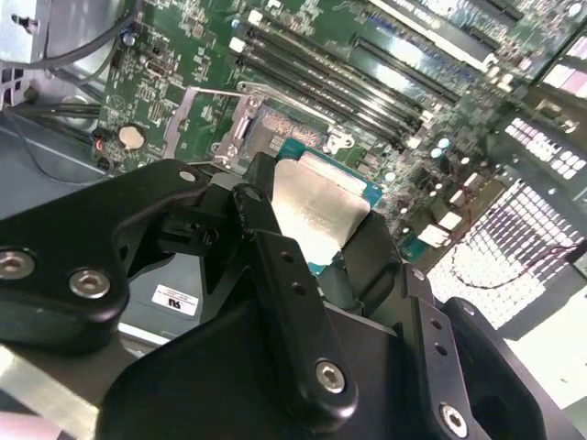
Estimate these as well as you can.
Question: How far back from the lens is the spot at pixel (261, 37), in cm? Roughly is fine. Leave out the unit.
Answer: 25

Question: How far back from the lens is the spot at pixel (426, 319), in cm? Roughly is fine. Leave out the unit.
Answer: 9

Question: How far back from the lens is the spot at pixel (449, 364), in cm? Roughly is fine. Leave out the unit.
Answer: 8

